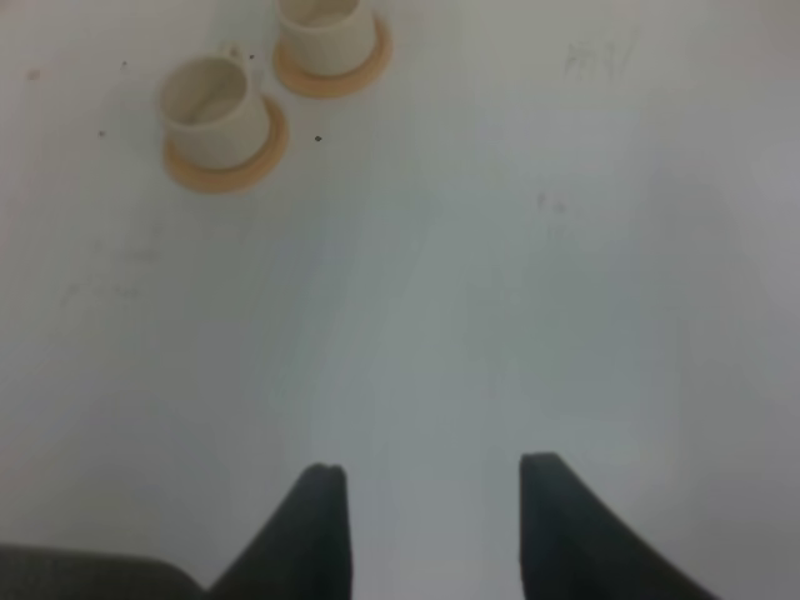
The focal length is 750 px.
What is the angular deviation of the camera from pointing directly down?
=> 31 degrees
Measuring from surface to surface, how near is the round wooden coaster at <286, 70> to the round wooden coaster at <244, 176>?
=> 1.6 centimeters
